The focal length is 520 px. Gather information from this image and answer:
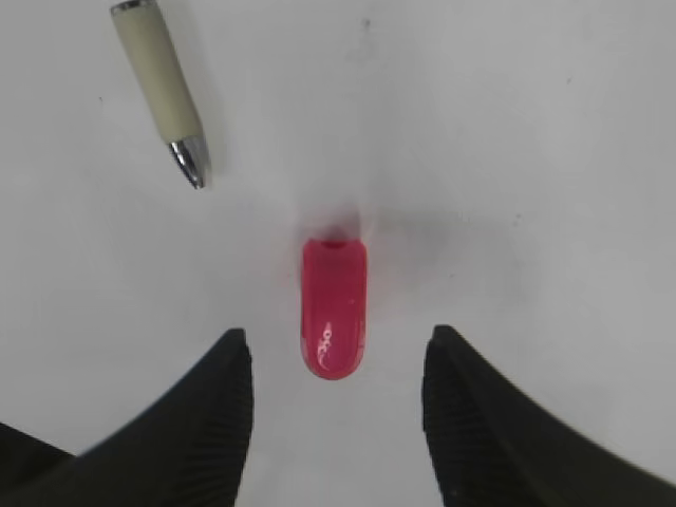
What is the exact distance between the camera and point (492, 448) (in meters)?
0.076

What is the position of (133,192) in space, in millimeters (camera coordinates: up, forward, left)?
(13, 171, 68)

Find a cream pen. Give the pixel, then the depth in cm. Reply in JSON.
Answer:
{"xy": [161, 85], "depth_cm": 15.1}

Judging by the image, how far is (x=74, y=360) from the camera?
191 millimetres

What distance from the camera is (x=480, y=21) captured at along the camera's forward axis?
6.17 inches

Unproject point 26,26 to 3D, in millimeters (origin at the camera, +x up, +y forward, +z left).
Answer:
(61, 155, 93)

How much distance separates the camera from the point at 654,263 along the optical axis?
0.183 metres

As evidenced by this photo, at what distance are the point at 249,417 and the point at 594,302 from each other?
133 millimetres

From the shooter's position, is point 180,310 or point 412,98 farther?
point 180,310

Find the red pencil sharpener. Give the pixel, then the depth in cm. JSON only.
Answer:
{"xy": [335, 305], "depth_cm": 14.9}

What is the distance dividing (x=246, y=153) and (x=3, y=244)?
0.291 ft

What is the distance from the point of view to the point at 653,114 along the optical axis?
166 millimetres

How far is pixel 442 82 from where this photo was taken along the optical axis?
0.532 ft

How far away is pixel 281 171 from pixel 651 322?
0.144 meters

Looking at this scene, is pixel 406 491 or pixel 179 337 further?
pixel 406 491

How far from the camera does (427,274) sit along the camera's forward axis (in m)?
0.183

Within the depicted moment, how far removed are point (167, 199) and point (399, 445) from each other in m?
0.129

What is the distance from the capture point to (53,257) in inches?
7.01

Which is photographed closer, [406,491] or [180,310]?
[180,310]
